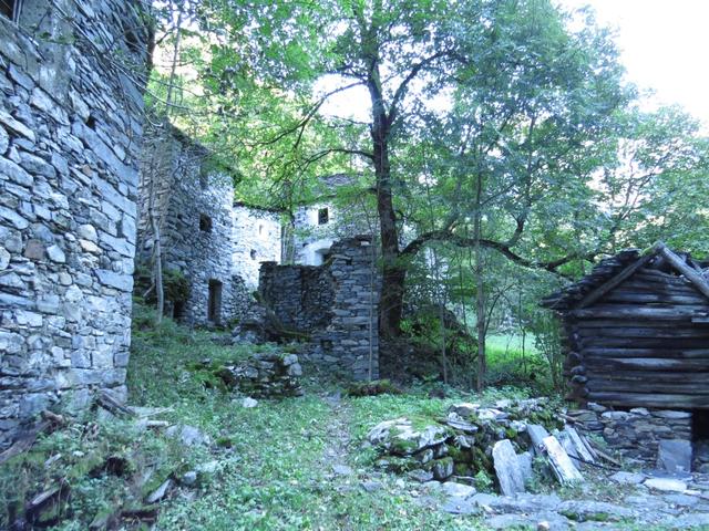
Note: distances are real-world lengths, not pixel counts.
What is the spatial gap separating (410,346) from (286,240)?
10.2 metres

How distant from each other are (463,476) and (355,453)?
1250 millimetres

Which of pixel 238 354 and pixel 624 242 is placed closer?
pixel 238 354

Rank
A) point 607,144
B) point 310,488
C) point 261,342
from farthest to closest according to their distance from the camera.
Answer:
point 261,342
point 607,144
point 310,488

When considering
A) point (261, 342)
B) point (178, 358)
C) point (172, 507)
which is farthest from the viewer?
point (261, 342)

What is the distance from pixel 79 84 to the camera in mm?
4262

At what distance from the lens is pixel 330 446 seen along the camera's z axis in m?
5.28

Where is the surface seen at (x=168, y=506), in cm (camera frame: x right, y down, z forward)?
(-139, 181, 323)

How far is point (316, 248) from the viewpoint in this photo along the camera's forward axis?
811 inches

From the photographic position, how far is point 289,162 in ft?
39.7

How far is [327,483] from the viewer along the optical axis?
12.9 ft

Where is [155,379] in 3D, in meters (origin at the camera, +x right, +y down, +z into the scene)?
(-2.78, 1.60, 6.02)

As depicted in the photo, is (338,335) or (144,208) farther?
(144,208)

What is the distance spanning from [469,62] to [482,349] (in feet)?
21.0

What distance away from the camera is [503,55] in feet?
27.1

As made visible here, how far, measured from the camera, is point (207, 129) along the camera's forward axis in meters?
10.1

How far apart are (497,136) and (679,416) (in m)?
5.94

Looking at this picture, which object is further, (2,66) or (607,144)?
(607,144)

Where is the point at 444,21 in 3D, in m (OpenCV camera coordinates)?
(1.96, -5.30, 9.34)

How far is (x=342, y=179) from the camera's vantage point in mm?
17766

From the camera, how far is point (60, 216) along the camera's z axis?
3957 millimetres

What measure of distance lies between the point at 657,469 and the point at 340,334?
618 centimetres

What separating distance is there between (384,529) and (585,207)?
785 cm
